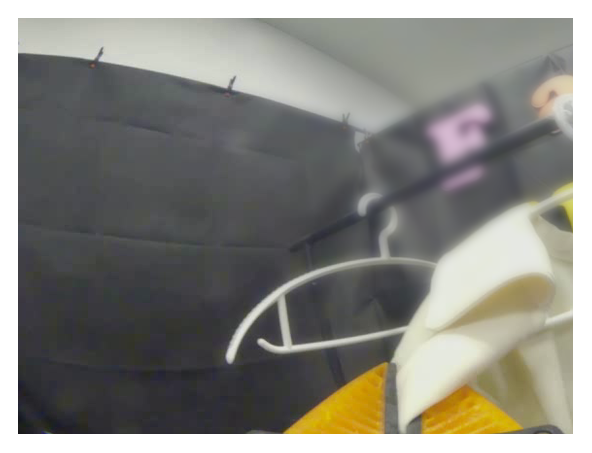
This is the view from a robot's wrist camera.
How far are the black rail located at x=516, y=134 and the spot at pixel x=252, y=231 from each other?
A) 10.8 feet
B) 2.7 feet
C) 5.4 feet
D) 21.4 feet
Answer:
B
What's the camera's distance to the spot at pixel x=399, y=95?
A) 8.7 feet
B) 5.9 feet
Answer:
A
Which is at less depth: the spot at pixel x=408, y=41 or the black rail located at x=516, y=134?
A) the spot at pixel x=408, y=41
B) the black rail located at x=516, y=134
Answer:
B
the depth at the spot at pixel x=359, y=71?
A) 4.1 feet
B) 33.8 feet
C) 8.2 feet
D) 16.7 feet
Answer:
C
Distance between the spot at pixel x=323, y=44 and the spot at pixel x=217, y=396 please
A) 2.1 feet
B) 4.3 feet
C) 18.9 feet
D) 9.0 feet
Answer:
D
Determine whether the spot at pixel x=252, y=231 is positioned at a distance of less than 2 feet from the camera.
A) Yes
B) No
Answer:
B
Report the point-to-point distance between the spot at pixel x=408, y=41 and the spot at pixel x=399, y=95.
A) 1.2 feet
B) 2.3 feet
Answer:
B
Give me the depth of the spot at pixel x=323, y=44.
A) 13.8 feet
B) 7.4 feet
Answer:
B
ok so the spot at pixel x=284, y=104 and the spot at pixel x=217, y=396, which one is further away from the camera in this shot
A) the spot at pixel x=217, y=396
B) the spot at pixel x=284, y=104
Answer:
B
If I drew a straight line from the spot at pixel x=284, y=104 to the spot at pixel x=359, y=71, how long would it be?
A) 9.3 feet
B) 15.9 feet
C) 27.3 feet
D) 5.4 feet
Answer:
D
